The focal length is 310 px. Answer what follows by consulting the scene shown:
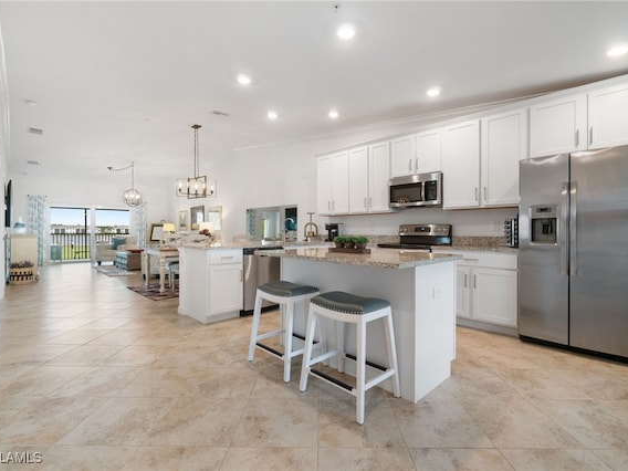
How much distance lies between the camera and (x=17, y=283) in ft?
20.7

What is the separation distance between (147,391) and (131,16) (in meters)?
2.77

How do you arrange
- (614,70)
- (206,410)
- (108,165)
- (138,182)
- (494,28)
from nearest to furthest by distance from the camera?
(206,410), (494,28), (614,70), (108,165), (138,182)

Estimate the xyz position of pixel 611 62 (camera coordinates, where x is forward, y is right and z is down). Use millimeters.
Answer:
(2853, 2781, -1613)

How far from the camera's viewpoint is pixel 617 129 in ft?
8.99

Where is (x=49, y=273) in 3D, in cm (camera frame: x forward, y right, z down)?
(786, -657, 95)

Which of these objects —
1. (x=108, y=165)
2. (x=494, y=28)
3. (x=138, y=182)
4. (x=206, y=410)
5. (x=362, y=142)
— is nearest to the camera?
(x=206, y=410)

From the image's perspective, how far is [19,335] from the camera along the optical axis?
10.5 ft

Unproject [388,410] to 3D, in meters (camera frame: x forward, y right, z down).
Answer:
(1.87, 0.45, 1.06)

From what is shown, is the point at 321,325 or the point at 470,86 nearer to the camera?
the point at 321,325

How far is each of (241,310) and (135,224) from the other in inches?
346

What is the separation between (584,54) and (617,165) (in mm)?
1073

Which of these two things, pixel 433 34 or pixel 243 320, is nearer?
pixel 433 34

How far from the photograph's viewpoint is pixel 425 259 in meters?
1.90

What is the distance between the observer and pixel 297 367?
247 centimetres

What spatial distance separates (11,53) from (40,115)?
2084 millimetres

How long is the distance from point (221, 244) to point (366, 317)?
262cm

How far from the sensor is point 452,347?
2.34 metres

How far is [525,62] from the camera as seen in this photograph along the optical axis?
2903 millimetres

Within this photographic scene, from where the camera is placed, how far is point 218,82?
3521 millimetres

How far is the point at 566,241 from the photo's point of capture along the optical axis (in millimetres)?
2722

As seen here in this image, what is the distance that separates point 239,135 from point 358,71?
3.15 metres

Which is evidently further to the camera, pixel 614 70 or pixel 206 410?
pixel 614 70
